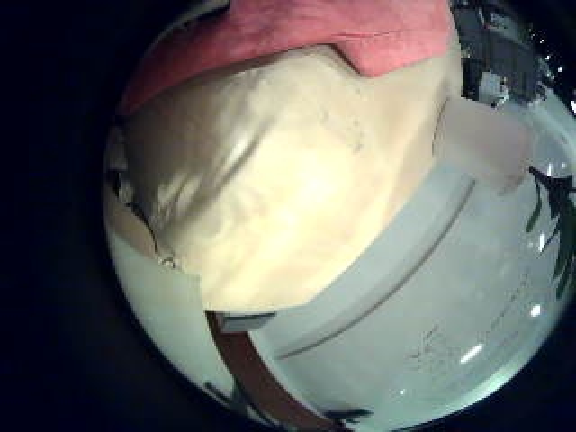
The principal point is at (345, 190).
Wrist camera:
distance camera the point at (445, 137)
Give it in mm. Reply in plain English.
Around 232 mm.
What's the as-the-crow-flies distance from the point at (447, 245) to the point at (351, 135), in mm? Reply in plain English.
It's about 790 mm.
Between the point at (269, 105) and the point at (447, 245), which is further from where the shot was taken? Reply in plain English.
The point at (447, 245) sits farther back.
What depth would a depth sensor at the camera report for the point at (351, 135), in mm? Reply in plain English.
128 mm, roughly.
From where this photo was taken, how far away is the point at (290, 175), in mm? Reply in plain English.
The camera is 110 mm from the point at (290, 175).
